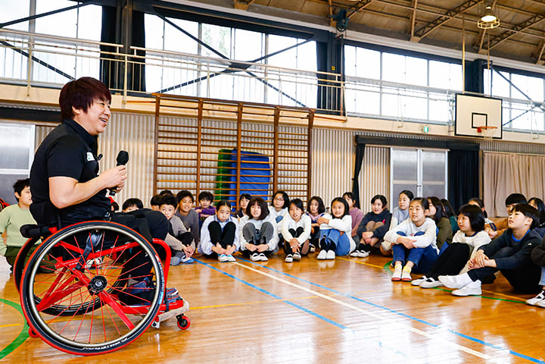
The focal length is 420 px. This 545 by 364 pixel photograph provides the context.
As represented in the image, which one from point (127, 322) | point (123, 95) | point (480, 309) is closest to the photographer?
point (127, 322)

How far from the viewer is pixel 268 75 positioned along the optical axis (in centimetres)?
900

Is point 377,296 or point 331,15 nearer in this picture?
point 377,296

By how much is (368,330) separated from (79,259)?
1449mm

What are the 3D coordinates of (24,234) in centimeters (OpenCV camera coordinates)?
(-102, 22, 171)

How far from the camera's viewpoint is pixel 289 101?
9031 mm

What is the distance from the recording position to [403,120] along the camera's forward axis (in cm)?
974

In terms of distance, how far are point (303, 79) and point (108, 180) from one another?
8.06 metres

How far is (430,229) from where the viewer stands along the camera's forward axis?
12.1ft

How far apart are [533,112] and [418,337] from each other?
1188 cm

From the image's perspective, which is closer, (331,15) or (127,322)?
(127,322)

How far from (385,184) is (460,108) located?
2.35m

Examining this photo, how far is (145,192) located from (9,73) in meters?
2.99

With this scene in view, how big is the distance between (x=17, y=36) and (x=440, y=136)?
362 inches

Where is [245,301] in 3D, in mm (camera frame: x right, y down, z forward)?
(-178, 791, 2754)

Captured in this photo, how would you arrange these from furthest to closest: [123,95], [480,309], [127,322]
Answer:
[123,95] → [480,309] → [127,322]

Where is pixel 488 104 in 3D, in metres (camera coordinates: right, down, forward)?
(4.91, -1.76, 9.42)

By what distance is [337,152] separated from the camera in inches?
366

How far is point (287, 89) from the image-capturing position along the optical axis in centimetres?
902

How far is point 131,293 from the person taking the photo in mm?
1961

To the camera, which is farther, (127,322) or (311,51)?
(311,51)

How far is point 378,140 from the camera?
9.50m

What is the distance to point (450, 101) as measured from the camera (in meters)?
9.84
